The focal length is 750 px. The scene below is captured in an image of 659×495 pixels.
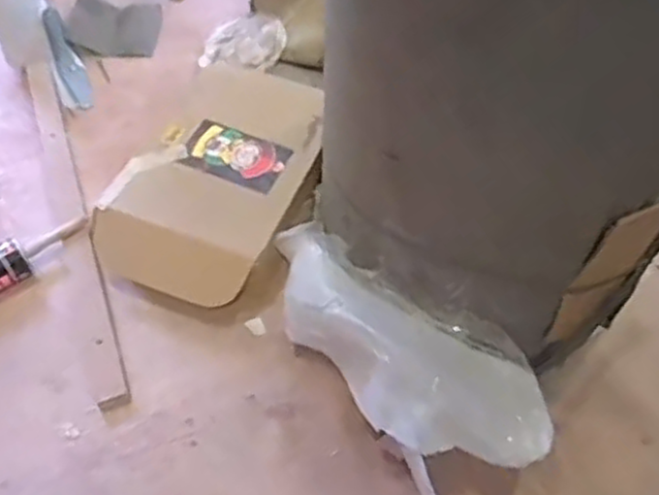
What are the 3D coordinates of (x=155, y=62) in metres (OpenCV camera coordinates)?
(-0.262, -0.278, 1.135)

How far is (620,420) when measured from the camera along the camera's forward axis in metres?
0.803

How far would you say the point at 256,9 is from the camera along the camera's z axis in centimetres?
115.6

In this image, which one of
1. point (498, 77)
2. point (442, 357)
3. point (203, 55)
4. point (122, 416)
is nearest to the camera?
point (498, 77)

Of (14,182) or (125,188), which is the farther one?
(14,182)

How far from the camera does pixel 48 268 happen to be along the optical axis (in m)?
0.899

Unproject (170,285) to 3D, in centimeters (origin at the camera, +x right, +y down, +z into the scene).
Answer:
(-18.5, 4.4, 87.5)

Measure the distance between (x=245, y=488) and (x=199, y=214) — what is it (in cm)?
31.3

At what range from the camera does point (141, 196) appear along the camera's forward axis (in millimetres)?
877

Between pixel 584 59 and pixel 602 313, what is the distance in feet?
0.984

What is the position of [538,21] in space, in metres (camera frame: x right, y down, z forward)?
(0.140, -0.151, 0.503)

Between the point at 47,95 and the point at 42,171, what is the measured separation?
5.57 inches

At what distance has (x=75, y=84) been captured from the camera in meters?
1.088

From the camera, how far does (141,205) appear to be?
0.870 metres

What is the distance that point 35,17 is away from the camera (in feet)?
3.771

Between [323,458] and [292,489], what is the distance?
46mm

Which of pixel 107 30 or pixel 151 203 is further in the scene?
pixel 107 30

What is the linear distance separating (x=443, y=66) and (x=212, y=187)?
1.303 feet

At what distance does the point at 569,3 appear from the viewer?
1.577 feet

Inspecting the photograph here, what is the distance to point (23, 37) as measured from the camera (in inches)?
43.31

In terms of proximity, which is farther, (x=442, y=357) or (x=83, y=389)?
(x=83, y=389)

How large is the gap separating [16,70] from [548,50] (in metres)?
0.850

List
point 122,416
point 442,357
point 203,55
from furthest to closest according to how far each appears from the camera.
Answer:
1. point 203,55
2. point 122,416
3. point 442,357
